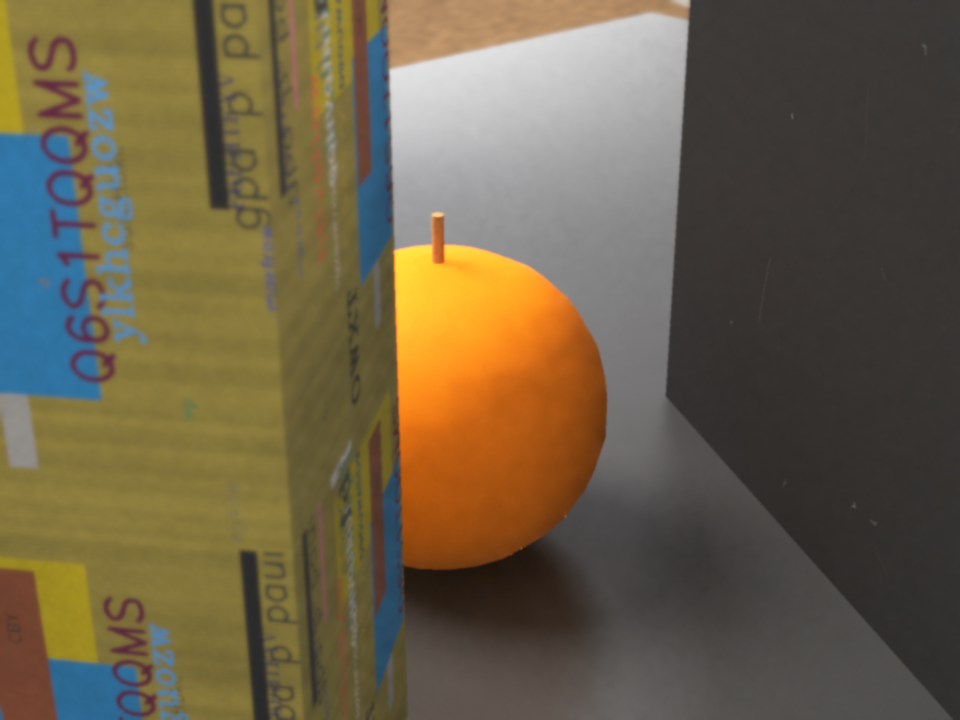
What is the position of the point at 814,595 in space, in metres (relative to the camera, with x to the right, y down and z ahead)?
(0.070, 0.049, 0.301)

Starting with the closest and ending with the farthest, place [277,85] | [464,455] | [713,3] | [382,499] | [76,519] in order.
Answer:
[277,85] < [76,519] < [382,499] < [464,455] < [713,3]

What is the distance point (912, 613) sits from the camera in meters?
0.275

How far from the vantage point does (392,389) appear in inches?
8.52

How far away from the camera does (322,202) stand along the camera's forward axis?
16.9cm

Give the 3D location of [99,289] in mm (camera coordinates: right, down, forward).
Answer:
(-41, -8, 155)

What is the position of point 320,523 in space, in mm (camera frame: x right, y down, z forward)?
(-20, 20, 178)

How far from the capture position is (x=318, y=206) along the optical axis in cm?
16.7

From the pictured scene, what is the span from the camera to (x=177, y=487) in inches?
6.49

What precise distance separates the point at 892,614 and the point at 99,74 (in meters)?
0.198

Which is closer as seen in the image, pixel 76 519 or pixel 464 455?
pixel 76 519

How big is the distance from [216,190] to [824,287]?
174mm

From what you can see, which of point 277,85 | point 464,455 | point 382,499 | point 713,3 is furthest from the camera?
point 713,3

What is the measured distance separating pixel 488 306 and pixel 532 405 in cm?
2.1

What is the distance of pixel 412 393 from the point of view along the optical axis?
27.3 cm

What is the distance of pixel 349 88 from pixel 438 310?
0.344 ft

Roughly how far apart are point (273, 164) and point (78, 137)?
0.066 feet

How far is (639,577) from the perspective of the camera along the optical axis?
0.307m

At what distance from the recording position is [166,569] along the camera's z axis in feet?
0.558

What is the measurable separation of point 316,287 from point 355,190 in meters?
0.021

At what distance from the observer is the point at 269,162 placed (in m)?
0.147

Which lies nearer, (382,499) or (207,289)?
(207,289)
